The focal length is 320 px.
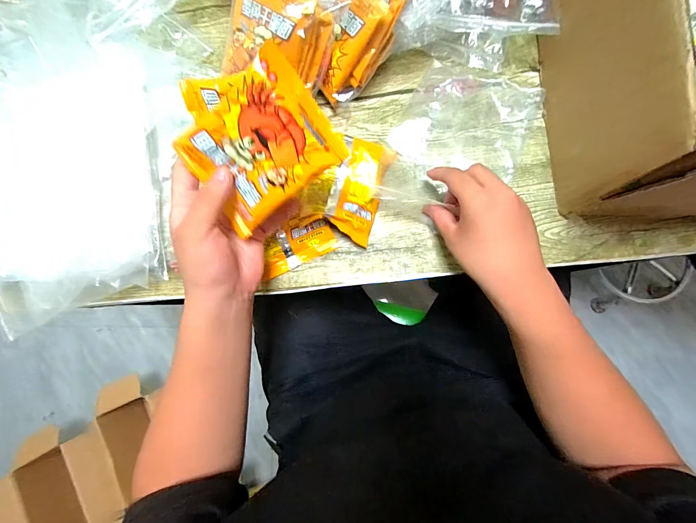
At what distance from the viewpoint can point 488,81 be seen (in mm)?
384

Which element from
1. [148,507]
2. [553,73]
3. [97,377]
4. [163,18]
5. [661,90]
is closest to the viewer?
[661,90]

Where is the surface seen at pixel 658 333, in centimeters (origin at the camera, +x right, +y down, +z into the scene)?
(97.1, 22.4, 100.3)

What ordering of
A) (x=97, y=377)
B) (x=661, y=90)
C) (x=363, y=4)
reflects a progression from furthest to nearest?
(x=97, y=377) → (x=363, y=4) → (x=661, y=90)

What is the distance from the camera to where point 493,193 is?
11.34 inches

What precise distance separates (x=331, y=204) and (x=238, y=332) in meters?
0.159

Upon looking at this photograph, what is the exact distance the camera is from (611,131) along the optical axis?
0.275 metres

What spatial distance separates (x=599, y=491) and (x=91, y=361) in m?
1.422

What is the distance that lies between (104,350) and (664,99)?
4.828 ft

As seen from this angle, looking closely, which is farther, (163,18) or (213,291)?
(163,18)

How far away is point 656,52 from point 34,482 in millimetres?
1492

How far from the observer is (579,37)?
313 millimetres

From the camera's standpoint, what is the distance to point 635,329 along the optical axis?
100.9cm

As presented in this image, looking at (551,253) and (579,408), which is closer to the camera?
(579,408)

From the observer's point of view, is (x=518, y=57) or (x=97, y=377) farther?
(x=97, y=377)

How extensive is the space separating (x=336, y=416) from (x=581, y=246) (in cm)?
34.7

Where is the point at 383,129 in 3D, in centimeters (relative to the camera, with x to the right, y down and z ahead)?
(4.3, -15.9, 38.7)

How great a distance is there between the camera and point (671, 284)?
96.6 centimetres

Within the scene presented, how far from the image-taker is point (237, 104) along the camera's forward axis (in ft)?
0.771

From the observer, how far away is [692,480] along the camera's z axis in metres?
0.274

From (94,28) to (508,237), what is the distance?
0.506m

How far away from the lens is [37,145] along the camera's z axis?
36.7 centimetres

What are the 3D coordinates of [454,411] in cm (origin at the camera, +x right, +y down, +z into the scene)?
(12.3, 17.2, 36.9)
